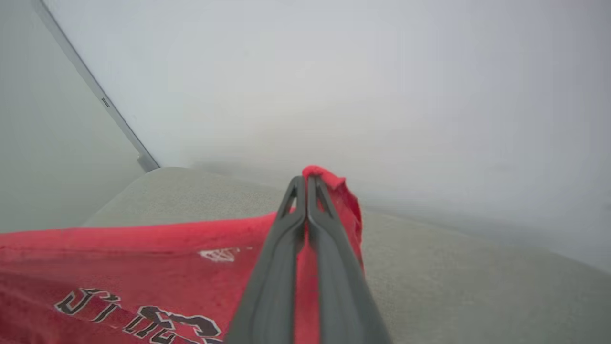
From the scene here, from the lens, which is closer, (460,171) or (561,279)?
(561,279)

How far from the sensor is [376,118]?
0.47 meters

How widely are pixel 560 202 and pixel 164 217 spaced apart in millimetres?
835

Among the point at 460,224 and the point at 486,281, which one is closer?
the point at 486,281

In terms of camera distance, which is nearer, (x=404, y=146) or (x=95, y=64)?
(x=404, y=146)

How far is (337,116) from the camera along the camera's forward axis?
509 mm

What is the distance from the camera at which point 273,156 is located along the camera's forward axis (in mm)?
681

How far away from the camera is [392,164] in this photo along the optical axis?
1.737 ft

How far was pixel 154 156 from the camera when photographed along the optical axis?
105.2 centimetres

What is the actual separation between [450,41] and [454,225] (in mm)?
422

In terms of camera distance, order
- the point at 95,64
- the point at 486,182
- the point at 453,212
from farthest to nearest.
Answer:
the point at 95,64 > the point at 453,212 > the point at 486,182

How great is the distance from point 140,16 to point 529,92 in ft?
2.69

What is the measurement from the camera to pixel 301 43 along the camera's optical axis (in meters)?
0.44

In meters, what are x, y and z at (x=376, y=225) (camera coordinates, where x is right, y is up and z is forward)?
(0.141, -0.109, 0.458)

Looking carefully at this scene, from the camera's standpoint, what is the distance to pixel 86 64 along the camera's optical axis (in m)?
0.80

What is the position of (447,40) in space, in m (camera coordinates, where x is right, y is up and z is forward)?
(0.218, 0.197, 0.347)

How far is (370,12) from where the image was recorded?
1.202ft

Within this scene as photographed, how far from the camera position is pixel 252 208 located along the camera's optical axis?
0.54 metres

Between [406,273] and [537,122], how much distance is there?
0.32 metres

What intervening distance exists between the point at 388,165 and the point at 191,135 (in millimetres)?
646

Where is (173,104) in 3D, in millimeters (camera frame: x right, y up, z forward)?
(-411, 205, 730)

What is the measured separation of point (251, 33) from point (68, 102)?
2.504 feet

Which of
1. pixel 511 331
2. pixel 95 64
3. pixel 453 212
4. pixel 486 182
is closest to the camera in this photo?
pixel 511 331
